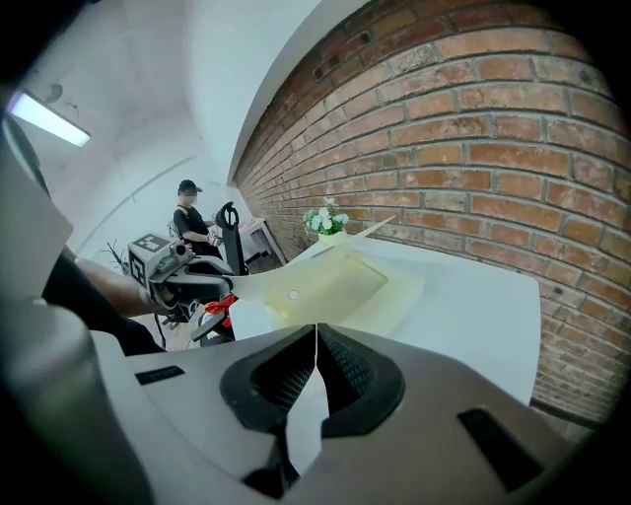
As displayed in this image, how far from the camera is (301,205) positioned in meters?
0.916

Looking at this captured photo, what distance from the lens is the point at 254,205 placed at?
1.893 metres

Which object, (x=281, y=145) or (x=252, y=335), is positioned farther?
(x=281, y=145)

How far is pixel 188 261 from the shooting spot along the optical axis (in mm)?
220

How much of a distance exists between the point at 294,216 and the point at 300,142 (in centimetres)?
55.8

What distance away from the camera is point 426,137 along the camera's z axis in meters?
0.254

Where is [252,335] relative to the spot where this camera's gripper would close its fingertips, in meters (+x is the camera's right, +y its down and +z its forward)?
(-0.184, 0.196, 0.294)

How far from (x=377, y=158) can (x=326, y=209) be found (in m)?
0.244

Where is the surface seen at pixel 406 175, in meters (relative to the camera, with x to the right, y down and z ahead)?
(0.253, -0.219, 0.353)

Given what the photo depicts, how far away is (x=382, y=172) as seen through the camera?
406 mm

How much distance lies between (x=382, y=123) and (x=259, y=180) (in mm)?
1195

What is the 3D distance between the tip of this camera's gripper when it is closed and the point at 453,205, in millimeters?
441

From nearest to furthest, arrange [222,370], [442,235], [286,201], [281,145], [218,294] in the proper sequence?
[222,370] < [218,294] < [442,235] < [281,145] < [286,201]

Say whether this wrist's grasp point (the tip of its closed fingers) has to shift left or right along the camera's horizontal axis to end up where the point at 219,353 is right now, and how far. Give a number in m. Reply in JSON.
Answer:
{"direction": "left", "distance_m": 0.036}

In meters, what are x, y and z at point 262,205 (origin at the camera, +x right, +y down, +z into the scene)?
(-0.602, -0.542, 1.600)

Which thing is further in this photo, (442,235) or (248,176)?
(248,176)

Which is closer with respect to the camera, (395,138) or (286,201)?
(395,138)

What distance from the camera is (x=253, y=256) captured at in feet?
9.087

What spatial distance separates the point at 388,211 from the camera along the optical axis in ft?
1.542

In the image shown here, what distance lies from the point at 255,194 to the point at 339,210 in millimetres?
1317

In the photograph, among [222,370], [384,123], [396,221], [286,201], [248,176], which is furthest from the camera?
[248,176]

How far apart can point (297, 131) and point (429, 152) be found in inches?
21.60

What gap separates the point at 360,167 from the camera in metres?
0.454

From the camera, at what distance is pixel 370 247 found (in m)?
0.556

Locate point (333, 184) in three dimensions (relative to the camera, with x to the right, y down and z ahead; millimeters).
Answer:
(75, -292, 601)

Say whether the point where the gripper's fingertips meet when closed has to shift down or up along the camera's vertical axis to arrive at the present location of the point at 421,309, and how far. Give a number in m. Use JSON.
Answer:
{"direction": "down", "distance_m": 0.073}

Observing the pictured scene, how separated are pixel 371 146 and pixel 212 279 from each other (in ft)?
1.686
